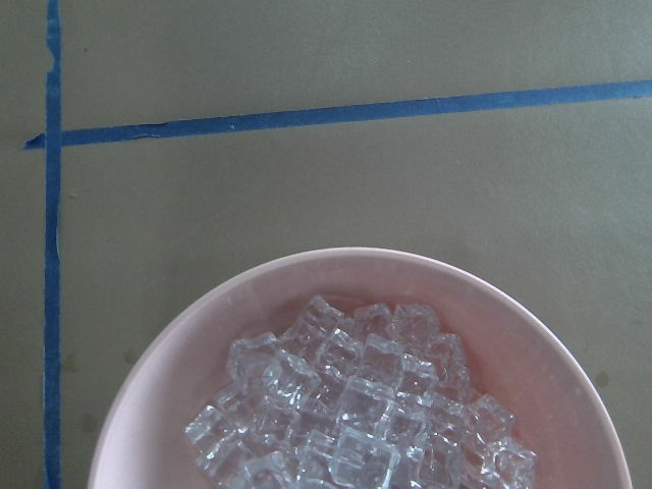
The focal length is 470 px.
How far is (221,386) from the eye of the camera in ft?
0.781

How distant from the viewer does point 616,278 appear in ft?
0.911

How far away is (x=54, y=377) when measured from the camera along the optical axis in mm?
282

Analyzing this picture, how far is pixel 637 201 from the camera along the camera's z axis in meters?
0.282

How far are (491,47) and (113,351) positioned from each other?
299mm

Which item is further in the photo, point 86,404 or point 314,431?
point 86,404

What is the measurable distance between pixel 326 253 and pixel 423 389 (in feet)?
0.313

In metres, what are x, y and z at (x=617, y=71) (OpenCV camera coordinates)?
(0.181, -0.106, 0.291)

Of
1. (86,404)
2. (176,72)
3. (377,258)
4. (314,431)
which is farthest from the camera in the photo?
(176,72)

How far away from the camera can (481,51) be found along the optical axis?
296 millimetres

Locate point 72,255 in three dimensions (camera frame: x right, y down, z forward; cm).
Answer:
(-15.7, 0.8, 29.0)

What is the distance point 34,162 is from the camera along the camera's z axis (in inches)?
11.70

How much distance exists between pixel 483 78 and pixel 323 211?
0.130 m

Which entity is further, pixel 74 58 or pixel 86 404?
pixel 74 58

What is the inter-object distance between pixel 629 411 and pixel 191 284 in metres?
0.266

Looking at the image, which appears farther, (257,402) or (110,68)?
(110,68)

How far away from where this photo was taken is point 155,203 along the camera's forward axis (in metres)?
0.292

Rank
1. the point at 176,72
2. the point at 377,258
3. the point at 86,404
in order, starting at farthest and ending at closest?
the point at 176,72 → the point at 86,404 → the point at 377,258

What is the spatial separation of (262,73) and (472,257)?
0.569 ft

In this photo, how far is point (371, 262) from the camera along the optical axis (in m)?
0.189

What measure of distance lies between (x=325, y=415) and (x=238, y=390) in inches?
1.77

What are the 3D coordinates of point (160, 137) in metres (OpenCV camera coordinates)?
(-0.105, -0.067, 0.297)

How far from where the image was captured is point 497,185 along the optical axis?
11.26 inches
